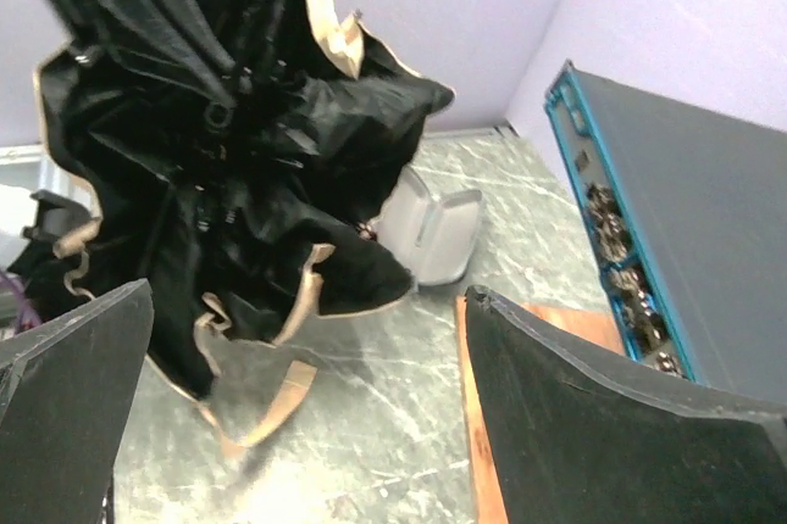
Does the canopy @ (201, 146) lie left or right of the jaws?

left

How far forward until the jaws are level with the canopy @ (201, 146)?

10.9 inches

